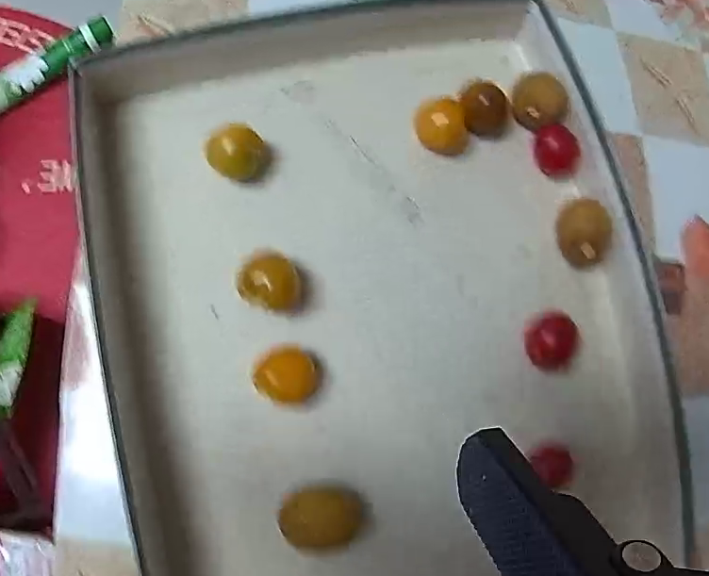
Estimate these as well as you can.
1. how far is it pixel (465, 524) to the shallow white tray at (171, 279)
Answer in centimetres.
15.4
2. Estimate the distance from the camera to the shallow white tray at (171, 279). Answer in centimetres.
22.0
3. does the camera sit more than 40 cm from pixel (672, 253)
nope
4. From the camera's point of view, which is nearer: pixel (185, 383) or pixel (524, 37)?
pixel (185, 383)
